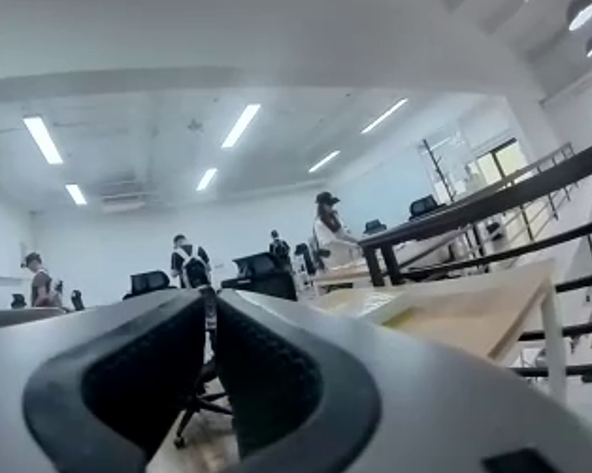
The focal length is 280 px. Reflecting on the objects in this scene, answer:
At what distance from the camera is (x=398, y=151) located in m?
6.451

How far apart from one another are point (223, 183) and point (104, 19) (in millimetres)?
5476

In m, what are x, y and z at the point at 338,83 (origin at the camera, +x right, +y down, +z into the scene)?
(0.399, -1.203, 2.133)

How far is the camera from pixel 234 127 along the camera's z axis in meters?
3.745

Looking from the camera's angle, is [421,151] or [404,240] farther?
[421,151]

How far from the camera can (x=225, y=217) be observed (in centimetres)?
681.3

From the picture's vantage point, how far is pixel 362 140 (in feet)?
22.119

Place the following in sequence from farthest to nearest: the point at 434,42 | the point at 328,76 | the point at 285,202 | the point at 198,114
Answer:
the point at 285,202, the point at 198,114, the point at 434,42, the point at 328,76

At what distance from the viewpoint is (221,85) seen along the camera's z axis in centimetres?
161.7

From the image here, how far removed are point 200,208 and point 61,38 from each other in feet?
18.786

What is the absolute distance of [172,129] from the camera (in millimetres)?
4229

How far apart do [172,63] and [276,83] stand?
79.9cm

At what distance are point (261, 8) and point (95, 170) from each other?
4781 mm

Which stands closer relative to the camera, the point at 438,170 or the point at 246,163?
the point at 438,170

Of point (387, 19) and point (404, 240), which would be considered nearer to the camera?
point (404, 240)

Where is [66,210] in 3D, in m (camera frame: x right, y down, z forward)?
(-5.050, -0.299, 5.091)

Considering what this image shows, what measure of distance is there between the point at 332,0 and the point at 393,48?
0.758 m

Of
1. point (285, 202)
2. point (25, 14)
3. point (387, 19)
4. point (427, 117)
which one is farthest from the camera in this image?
point (285, 202)

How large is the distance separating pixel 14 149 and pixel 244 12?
14.280 ft

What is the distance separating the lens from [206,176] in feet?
18.523

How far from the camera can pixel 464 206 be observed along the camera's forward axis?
1.242 meters

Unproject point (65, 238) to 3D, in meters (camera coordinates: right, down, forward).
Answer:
(-4.966, 0.353, 5.057)

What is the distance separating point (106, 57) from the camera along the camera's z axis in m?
1.079
